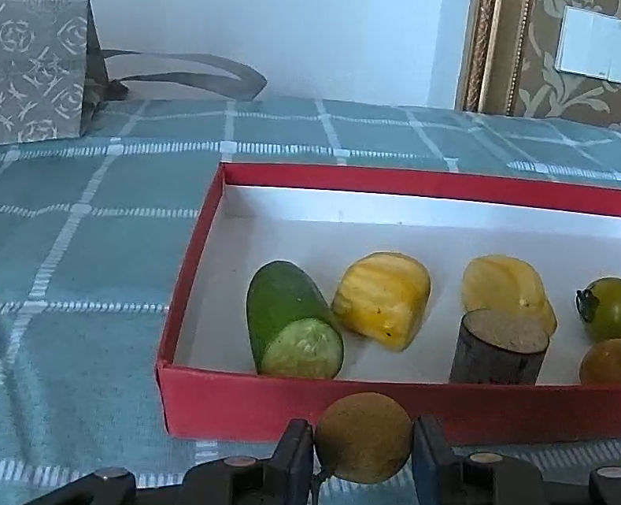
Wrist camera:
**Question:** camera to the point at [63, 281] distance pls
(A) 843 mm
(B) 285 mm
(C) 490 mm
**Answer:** B

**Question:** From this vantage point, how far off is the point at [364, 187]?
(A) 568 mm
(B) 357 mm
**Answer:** B

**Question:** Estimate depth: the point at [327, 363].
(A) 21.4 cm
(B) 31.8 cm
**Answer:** A

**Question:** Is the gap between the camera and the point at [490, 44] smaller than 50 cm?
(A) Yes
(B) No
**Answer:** B

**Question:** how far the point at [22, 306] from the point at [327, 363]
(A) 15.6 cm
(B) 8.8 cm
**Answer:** A

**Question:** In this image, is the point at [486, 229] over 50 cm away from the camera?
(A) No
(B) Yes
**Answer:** A

